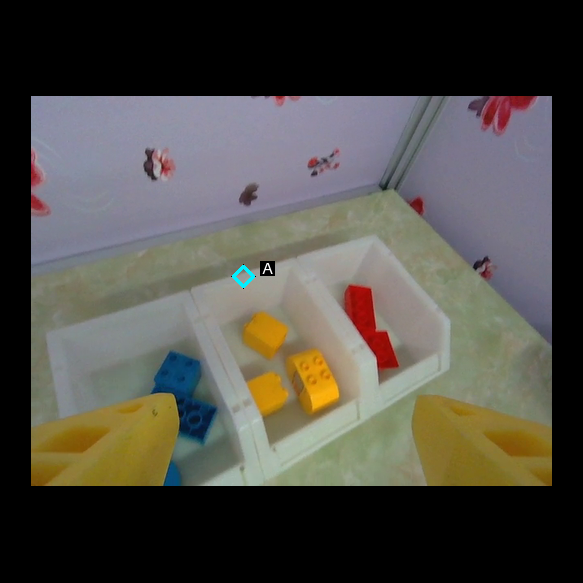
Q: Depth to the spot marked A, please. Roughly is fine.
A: Depth: 13 inches.
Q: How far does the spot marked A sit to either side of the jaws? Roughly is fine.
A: Should be 2 inches to the left.
